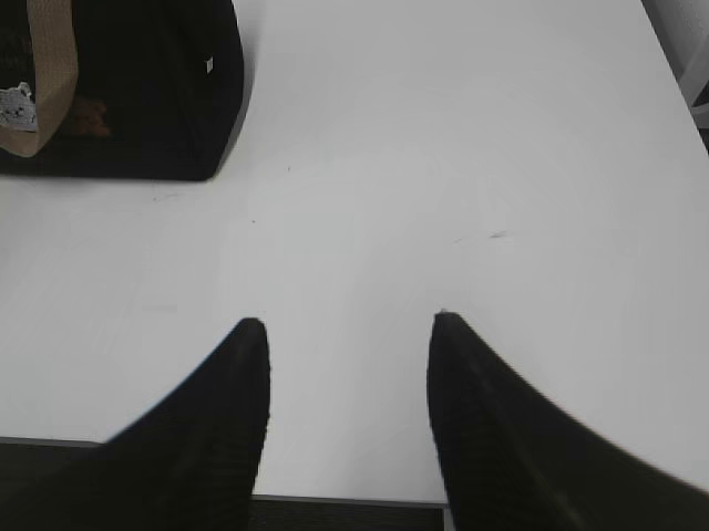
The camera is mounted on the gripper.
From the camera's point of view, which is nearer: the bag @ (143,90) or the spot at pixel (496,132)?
Should be the bag @ (143,90).
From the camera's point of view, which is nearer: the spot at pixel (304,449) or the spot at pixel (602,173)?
Should be the spot at pixel (304,449).
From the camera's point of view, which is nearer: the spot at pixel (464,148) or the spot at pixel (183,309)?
Should be the spot at pixel (183,309).
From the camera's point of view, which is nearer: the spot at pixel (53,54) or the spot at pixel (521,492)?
Should be the spot at pixel (521,492).
